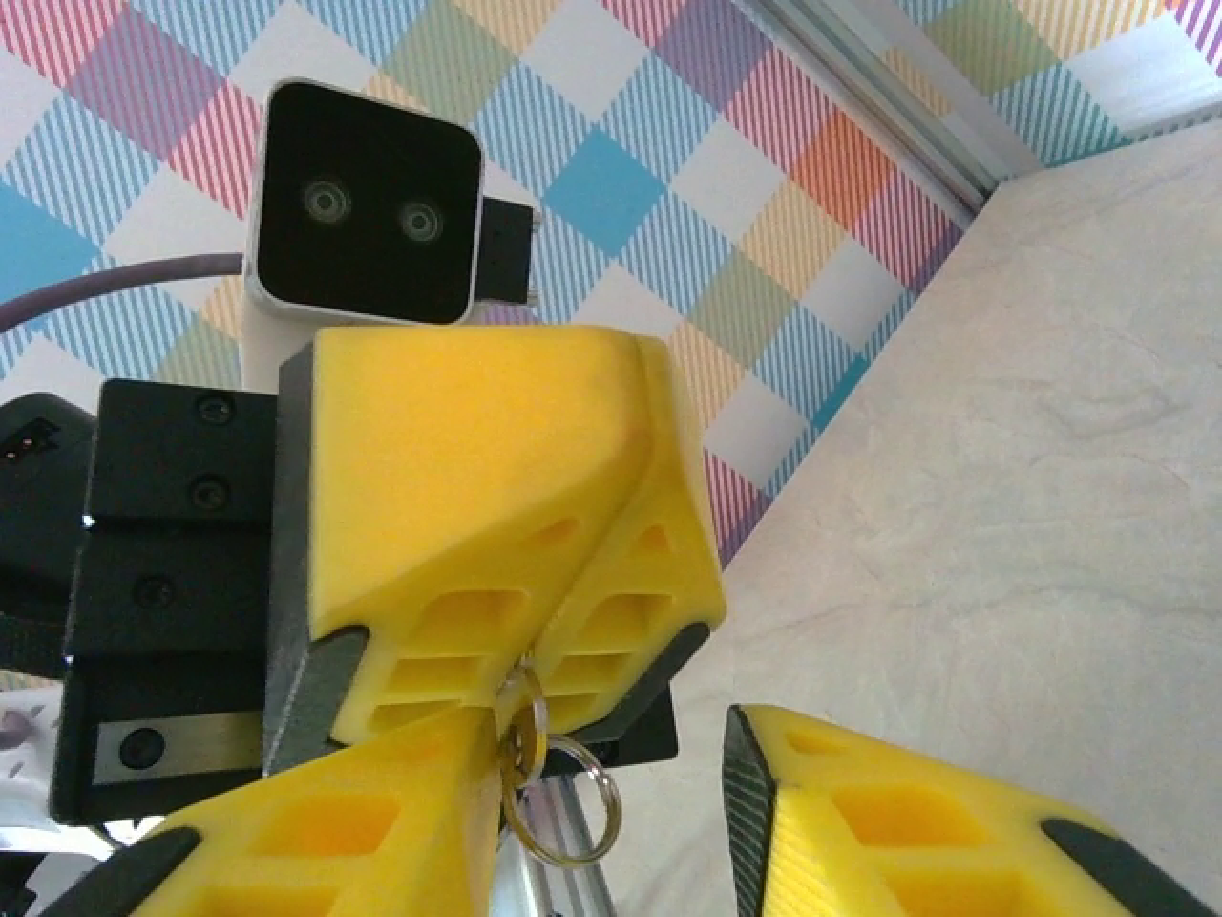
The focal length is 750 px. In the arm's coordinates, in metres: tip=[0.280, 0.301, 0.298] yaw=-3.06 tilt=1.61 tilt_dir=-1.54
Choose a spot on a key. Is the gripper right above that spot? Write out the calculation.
Key: pixel (520, 723)
Where the gripper would land: (614, 744)
Gap right in the picture ≈ -0.007 m
Gap up in the picture ≈ 0.003 m
Picture right, in the arm's axes = (cos(yaw), sin(yaw)) = (cos(-3.06), sin(-3.06)) = (-0.997, -0.082)
Picture up, in the arm's axes = (-sin(yaw), cos(yaw)) = (0.082, -0.997)
Move = gap right × picture right + gap up × picture up = -0.007 × (-0.997, -0.082) + 0.003 × (0.082, -0.997) = (0.007, -0.002) m
Target = tip + move = (0.280, 0.301) + (0.007, -0.002) = (0.287, 0.299) m
Distance to move = √(0.007² + (-0.002)²) = 0.007 m
Lined up (within 0.02 m)? 0.007 < 0.02, so yes
